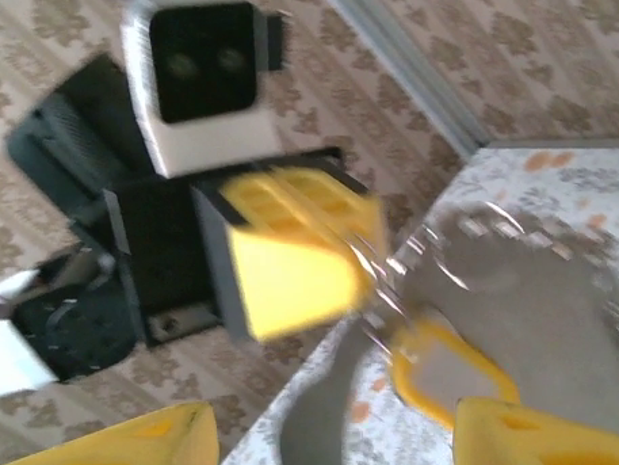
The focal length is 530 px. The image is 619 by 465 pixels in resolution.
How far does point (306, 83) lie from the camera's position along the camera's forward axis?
804 mm

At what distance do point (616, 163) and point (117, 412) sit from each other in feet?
2.444

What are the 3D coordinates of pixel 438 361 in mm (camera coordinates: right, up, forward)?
(34, -34, 141)

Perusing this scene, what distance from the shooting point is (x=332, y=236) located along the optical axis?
0.490 ft

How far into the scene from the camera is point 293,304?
150 mm

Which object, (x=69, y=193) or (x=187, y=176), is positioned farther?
(x=69, y=193)

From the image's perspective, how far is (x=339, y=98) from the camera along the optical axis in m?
0.824

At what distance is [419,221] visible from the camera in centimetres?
88.9

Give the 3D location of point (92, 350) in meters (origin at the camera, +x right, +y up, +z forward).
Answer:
(-0.119, -0.065, 0.295)

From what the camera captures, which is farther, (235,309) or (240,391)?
(240,391)

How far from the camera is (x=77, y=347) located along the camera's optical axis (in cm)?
29.4

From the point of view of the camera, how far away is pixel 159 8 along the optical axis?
0.170 metres

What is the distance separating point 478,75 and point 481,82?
0.047ft

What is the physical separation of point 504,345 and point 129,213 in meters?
0.130

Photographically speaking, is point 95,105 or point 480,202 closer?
point 95,105

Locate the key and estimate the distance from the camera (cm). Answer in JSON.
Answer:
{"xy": [447, 373], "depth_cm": 14.0}

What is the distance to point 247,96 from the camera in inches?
7.94

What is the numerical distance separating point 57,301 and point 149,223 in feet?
0.431
